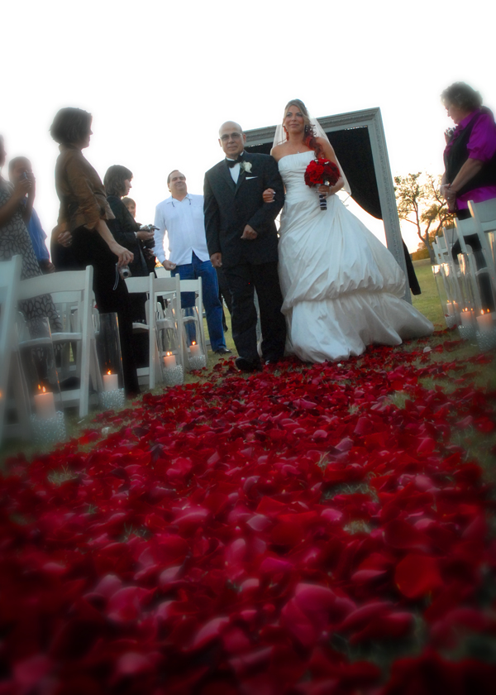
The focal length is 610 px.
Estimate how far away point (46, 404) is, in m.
3.31
